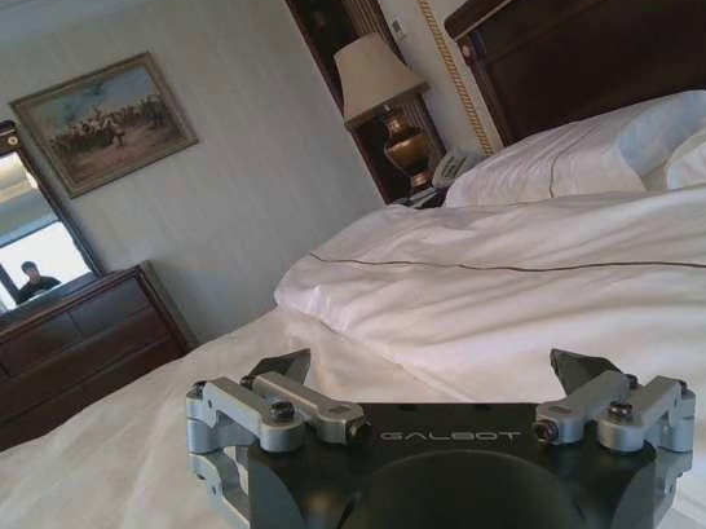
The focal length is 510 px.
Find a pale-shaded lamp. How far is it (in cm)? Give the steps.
Position in the image: (378, 83)
Endpoints: (336, 53), (427, 145)
Size in the image = √((427 - 336)² + (145 - 53)²) = 129 px
Actual size ≈ 57.6 cm
Depth = focal length · actual size / size in the image = 510 · 57.6 / 129 = 227.7 cm
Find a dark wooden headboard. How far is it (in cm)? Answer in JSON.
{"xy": [587, 29], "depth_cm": 140.8}
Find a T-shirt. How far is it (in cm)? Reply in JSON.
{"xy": [47, 283], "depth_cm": 287.9}
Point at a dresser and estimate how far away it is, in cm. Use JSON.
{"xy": [91, 342], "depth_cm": 258.9}
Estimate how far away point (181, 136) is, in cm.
315.2
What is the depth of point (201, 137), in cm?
320.0
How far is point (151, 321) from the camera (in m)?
2.70
